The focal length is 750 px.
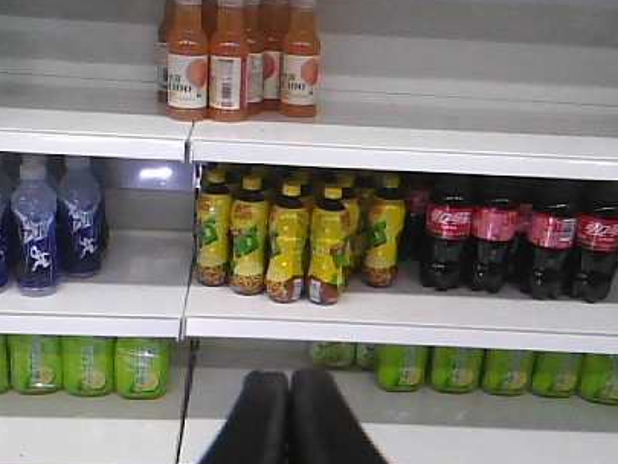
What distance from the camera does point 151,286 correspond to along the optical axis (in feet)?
4.103

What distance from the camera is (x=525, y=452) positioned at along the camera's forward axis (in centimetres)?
130.7

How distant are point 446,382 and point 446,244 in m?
0.300

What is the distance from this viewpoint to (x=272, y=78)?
46.67 inches

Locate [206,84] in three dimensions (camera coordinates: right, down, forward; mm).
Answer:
(-152, -218, 1118)

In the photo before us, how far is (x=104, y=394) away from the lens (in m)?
1.341

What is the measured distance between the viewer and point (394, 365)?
1.395 meters

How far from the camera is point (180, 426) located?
51.47 inches

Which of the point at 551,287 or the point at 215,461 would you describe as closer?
the point at 215,461

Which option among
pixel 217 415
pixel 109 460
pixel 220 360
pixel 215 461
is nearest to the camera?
pixel 215 461

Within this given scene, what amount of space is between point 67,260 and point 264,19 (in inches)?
19.82

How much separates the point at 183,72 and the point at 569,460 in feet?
2.969

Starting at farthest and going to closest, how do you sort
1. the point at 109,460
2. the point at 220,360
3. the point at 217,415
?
the point at 220,360 → the point at 217,415 → the point at 109,460

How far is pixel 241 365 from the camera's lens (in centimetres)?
147.6

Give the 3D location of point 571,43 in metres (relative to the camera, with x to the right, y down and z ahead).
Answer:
(0.479, -0.346, 1.410)

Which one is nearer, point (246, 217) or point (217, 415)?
point (246, 217)

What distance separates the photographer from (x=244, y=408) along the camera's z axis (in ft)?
0.346

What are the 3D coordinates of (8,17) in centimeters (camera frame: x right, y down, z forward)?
(-52.9, -37.8, 132.6)

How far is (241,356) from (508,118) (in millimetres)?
676

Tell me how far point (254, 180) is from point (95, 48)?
411 mm

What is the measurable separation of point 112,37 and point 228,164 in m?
0.355

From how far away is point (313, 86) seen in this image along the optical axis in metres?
1.181

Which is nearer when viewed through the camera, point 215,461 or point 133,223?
point 215,461
